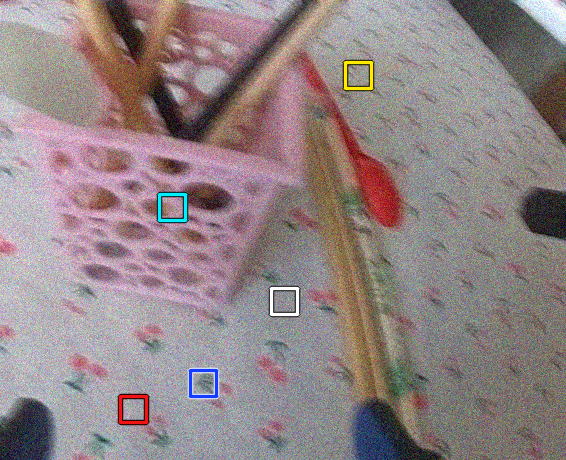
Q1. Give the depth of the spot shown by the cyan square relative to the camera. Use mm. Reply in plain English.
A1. In this image, the depth of the spot shown by the cyan square is roughly 138 millimetres.

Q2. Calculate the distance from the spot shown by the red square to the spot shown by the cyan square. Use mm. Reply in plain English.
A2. The 3D distance between the spot shown by the red square and the spot shown by the cyan square comes to 85 millimetres.

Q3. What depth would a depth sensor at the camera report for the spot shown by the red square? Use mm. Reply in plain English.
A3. The distance from the camera to the spot shown by the red square is 163 millimetres.

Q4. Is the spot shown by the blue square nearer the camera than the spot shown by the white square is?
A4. Yep

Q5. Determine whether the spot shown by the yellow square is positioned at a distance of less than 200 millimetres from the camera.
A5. Nope

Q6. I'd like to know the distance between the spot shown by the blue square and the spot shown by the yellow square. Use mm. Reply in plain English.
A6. The distance from the spot shown by the blue square to the spot shown by the yellow square is 253 millimetres.

